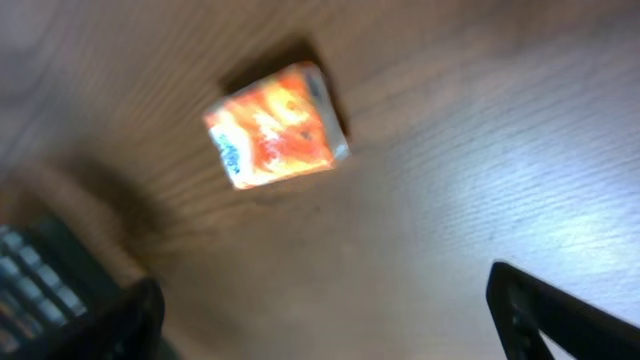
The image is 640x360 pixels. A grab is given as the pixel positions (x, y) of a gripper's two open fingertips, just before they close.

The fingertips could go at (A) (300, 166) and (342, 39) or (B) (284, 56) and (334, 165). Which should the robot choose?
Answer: B

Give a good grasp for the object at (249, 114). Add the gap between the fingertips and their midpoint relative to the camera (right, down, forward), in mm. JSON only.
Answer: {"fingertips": [[257, 63], [309, 175]], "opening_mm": 71, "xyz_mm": [-19, -33, 190]}

